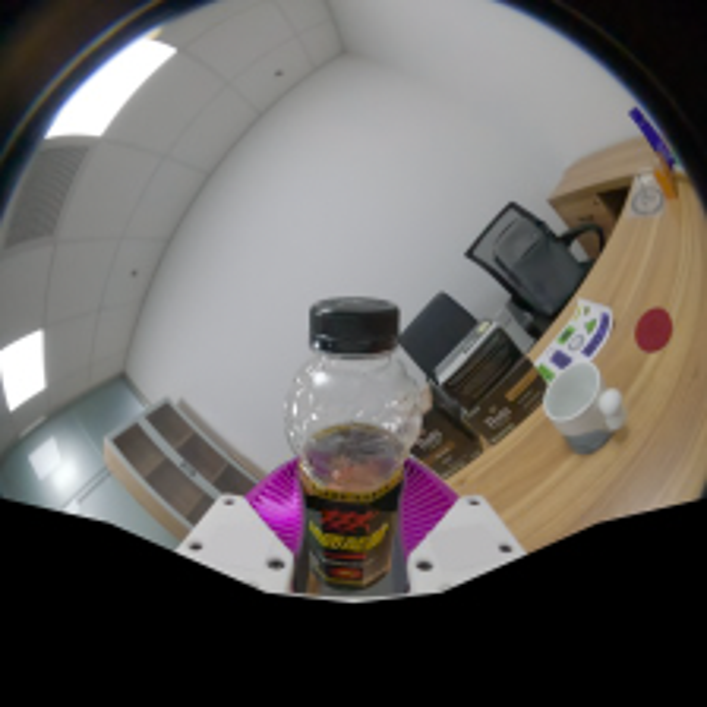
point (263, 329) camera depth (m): 1.8
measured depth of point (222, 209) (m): 1.6
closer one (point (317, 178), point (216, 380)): point (317, 178)
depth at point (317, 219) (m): 1.5
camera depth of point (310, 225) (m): 1.5
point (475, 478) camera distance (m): 0.4
